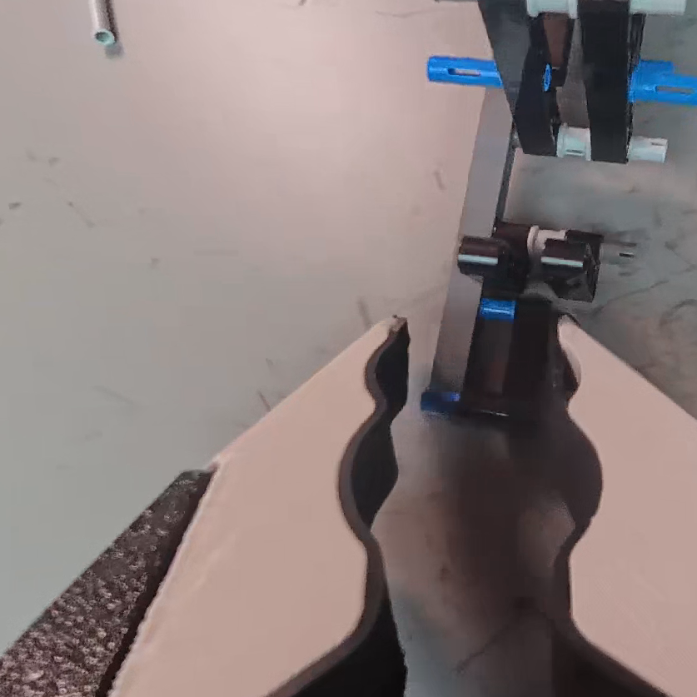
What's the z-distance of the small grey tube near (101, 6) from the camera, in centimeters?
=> Around 22.8 centimeters
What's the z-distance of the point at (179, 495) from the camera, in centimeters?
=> Around 9.5 centimeters
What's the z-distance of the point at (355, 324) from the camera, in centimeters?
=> Around 17.0 centimeters
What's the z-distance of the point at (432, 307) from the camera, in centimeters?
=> Around 16.3 centimeters
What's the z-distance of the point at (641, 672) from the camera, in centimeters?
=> Around 6.1 centimeters
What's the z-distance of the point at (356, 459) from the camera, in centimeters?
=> Around 9.7 centimeters
